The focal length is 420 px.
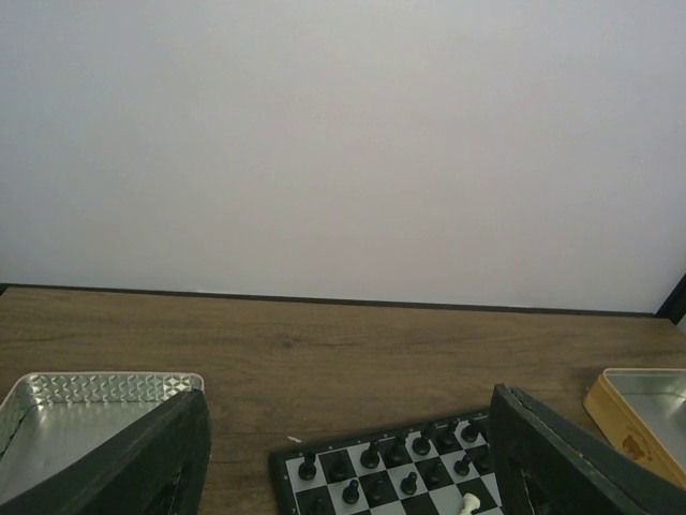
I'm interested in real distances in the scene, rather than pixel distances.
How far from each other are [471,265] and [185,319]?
0.457 m

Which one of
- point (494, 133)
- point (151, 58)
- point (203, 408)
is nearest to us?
point (203, 408)

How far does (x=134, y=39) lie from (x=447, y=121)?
1.286 ft

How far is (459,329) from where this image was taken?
2.176 feet

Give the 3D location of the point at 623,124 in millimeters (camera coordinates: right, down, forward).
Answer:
(407, -200, 612)

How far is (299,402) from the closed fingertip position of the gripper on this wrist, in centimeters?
42.1

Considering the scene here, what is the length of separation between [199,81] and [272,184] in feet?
0.506

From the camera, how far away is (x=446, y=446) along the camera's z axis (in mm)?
453

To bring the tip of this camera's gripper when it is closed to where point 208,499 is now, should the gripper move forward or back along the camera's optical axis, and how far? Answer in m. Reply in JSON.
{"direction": "forward", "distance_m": 0.287}

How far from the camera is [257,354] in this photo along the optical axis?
1.786ft

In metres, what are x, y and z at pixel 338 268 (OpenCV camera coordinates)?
(-0.015, 0.012, 0.672)

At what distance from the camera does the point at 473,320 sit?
68.9 cm

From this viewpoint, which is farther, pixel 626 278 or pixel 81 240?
pixel 626 278

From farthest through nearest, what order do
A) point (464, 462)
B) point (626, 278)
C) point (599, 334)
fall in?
1. point (626, 278)
2. point (599, 334)
3. point (464, 462)

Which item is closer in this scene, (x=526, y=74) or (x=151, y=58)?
(x=151, y=58)

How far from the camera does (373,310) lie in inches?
26.21

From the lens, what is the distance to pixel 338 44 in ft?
1.629

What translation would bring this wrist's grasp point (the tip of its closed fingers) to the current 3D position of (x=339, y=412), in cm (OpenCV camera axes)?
(-1.0, 14.2, 39.5)

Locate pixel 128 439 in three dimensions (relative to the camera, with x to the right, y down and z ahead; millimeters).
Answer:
(-36, 30, 69)

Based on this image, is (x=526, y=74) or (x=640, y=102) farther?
(x=640, y=102)

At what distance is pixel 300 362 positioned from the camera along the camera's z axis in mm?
546

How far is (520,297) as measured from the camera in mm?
770

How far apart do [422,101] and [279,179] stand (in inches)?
8.57

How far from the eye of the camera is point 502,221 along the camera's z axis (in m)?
0.672

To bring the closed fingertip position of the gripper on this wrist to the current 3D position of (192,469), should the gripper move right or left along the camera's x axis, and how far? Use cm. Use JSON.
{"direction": "left", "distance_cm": 3.3}

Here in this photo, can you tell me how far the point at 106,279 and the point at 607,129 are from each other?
0.771 metres

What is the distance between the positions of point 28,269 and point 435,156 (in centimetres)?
60.1
